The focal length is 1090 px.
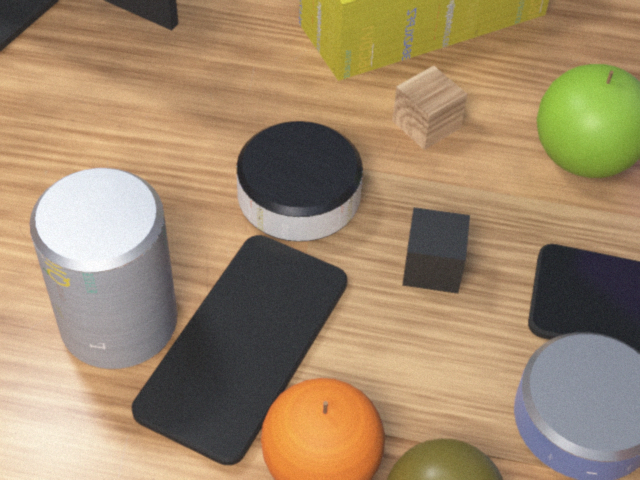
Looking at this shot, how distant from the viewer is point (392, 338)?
2.260ft

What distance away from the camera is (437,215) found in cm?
70.3

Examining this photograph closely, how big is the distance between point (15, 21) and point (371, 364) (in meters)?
0.401

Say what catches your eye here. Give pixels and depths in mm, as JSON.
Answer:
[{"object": "can", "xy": [106, 266], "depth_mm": 587}]

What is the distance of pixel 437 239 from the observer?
0.691m

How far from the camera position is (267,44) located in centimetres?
85.3

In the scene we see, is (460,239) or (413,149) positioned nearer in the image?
(460,239)

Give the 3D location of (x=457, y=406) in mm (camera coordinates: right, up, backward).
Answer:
(83, -101, -661)

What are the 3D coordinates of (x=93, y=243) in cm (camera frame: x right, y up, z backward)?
(-12.3, -0.2, -59.3)

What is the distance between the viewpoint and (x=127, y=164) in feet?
2.537

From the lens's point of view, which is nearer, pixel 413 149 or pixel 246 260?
pixel 246 260

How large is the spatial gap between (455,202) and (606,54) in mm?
203

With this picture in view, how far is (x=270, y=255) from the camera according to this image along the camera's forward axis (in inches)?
28.17

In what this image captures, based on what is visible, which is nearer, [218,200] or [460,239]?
[460,239]

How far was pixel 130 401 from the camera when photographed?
659 millimetres

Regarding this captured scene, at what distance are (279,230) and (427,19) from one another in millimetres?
217

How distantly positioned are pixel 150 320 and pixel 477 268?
22.1 centimetres

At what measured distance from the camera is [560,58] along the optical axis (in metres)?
0.853
